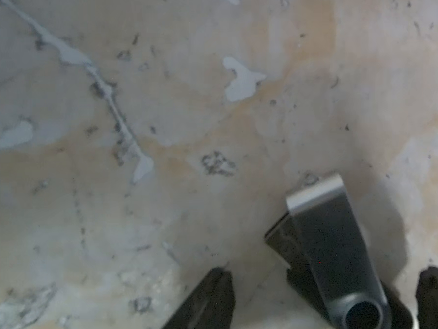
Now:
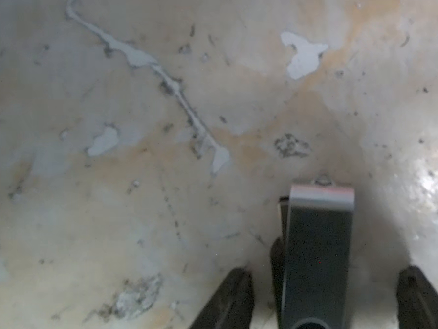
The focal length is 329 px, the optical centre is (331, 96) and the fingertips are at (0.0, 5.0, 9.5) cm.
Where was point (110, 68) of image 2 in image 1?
[38, 61]
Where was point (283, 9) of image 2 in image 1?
[229, 36]
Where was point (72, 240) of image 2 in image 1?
out of view
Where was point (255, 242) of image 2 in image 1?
[167, 256]
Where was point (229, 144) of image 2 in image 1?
[156, 154]
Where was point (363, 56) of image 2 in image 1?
[297, 90]
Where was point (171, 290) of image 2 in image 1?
[63, 303]
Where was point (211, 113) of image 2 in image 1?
[141, 121]
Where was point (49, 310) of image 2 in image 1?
out of view
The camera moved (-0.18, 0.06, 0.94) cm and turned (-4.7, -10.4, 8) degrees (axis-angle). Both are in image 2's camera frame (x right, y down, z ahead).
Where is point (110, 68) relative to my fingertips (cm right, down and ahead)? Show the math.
Match in image 1: (38, 61)
Lens distortion: small
With the camera's turn undone = (38, 61) rotated by (4.7, 10.4, -8) degrees = (126, 72)
Disparity in x = 126 − 110 = 16 px
Pixels from centre = 126 − 331 = -205 px
Depth = (focal length × move right − pixels from centre × move ahead) / disparity = (329 × (-0.18) − (-205) × 0.94) / 16 = (-59.22 − (-192.7)) / 16 = 133.48 / 16 = 8.3 cm
Right of the camera = (x − centre x) × depth / focal length = (110 − 331) × 8.3 / 329 = -5.6 cm
Down from the camera = (y − centre y) × depth / focal length = (68 − 96) × 8.3 / 329 = -0.7 cm
Offset = (right, down, depth) − fingertips = (-5.6, -0.7, 8.3) − (0.0, 5.0, 9.5) = (-5.6, -5.7, -1.2) cm
Would the fingertips close on that exact spot? no
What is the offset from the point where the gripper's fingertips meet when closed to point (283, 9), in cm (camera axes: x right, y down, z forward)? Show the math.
Match in image 1: (229, 36)
Lens distortion: small, but non-square pixels can throw off triangulation
Depth by eye ≈ 8.3 cm
Right of the camera = (x − centre x) × depth / focal length = (283 − 331) × 8.3 / 329 = -1.2 cm
Down from the camera = (y − centre y) × depth / focal length = (9 − 96) × 8.3 / 329 = -2.2 cm
Offset = (right, down, depth) − fingertips = (-1.2, -2.2, 8.3) − (0.0, 5.0, 9.5) = (-1.2, -7.2, -1.2) cm
Would the fingertips close on that exact spot? no
